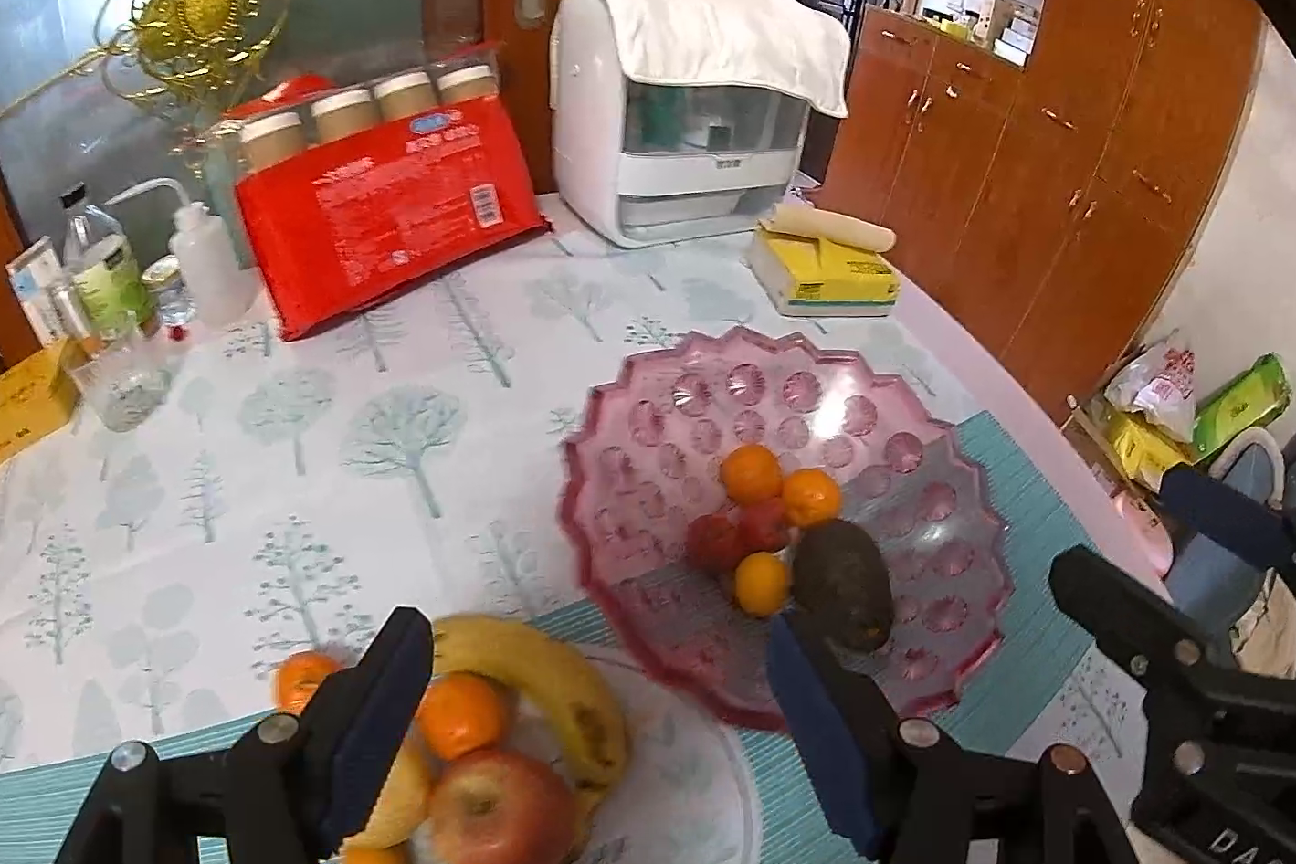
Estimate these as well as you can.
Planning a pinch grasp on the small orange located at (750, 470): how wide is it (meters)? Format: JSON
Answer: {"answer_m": 0.038}
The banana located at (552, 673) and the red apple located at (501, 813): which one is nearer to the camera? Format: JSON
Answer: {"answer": "red apple"}
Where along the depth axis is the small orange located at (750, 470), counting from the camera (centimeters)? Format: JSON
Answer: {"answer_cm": 34.1}
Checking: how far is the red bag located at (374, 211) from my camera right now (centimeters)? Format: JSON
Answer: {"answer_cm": 42.4}
